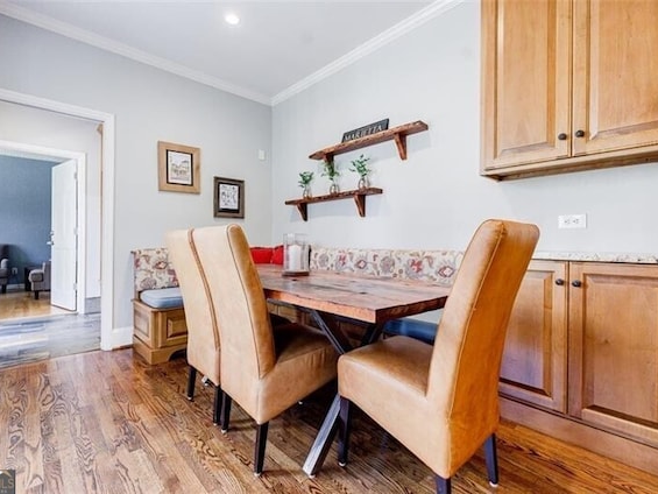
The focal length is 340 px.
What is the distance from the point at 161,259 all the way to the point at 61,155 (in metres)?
2.48

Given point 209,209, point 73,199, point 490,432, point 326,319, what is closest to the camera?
point 490,432

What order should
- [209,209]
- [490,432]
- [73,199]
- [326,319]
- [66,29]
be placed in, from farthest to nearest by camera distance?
[73,199] → [209,209] → [66,29] → [326,319] → [490,432]

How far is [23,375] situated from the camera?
7.51ft

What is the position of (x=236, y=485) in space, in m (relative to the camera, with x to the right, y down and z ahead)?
(-0.36, 0.92, 1.31)

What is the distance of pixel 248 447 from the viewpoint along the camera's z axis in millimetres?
1551

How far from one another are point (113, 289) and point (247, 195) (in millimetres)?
1651

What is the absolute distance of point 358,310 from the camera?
3.74 feet

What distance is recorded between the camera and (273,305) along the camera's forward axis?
3332mm

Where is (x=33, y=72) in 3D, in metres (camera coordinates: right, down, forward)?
(-2.25, -1.33, 2.52)

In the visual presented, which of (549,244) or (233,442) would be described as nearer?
(233,442)

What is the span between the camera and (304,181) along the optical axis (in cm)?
352

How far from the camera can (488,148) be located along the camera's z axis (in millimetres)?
1956

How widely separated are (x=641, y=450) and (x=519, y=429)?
1.48 feet

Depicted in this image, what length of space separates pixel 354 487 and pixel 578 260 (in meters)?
1.36

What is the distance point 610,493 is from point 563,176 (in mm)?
1469

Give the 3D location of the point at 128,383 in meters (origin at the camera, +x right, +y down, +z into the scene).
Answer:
(-1.33, 0.91, 2.22)

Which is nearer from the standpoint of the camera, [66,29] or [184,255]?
[184,255]

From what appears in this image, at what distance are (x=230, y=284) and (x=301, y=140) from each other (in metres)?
2.68

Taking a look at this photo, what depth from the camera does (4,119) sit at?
3.73 metres

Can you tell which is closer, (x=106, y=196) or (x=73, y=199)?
(x=106, y=196)

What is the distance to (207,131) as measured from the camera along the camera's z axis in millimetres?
3504

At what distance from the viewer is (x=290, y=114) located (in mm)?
3831
